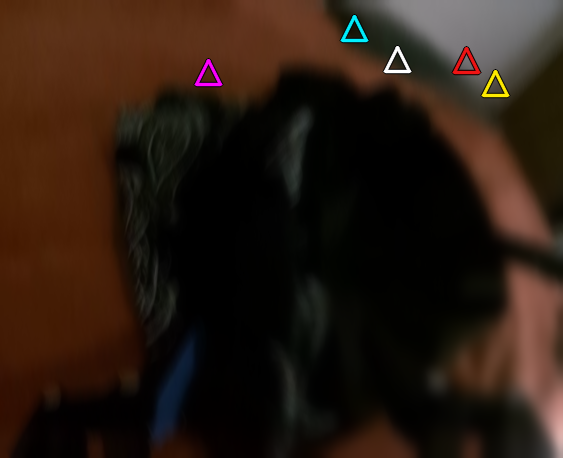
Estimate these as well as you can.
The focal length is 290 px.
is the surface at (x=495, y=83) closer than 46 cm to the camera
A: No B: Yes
A
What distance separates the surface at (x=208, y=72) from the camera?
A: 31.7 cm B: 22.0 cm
B
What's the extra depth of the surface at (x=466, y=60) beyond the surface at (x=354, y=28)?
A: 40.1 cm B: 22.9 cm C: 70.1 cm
A
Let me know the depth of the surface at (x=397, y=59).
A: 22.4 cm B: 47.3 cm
B
